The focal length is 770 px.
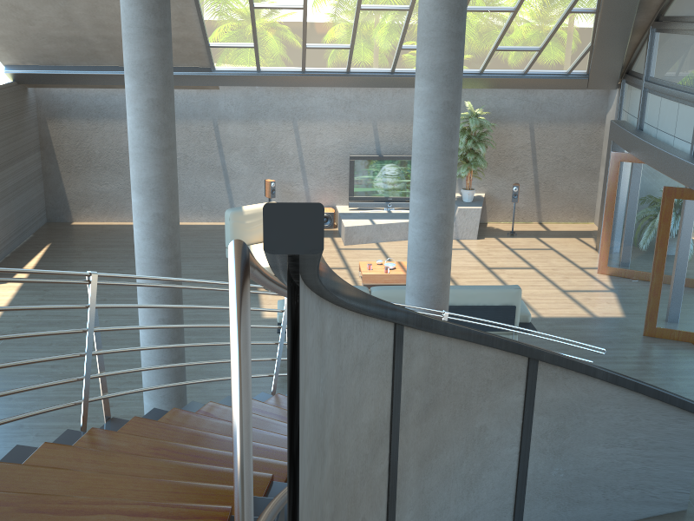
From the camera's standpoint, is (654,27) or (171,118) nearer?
(171,118)

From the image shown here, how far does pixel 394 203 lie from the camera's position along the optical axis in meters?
14.7

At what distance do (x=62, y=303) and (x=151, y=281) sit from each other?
495 cm

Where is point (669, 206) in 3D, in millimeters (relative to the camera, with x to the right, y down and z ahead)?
(3957, -669, 9543)

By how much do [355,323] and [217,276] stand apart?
30.0 feet

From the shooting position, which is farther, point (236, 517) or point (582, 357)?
point (582, 357)

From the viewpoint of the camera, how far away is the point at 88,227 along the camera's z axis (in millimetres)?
14435

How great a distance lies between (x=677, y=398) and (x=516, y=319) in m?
3.03

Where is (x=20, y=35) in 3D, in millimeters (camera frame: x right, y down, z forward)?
(-5045, -3477, 11660)

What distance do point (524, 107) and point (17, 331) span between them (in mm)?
9830

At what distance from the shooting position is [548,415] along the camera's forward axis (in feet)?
18.2

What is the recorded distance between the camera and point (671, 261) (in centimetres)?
973

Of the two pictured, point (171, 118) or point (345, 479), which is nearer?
point (345, 479)

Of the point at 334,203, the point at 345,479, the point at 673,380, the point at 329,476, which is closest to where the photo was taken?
the point at 329,476

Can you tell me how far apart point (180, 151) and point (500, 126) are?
20.2ft

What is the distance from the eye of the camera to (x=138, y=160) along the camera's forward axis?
240 inches

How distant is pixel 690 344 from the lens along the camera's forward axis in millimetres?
9883

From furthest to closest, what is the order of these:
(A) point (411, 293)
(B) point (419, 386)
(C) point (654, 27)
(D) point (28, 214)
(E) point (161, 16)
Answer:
(D) point (28, 214) > (C) point (654, 27) > (A) point (411, 293) > (E) point (161, 16) > (B) point (419, 386)

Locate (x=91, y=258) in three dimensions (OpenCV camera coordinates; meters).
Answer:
(-4.25, -0.04, 12.68)

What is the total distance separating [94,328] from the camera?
3590 mm

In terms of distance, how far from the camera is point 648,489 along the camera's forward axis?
6366 millimetres

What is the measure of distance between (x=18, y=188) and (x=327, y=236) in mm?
5503

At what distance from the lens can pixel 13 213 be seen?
13.0m
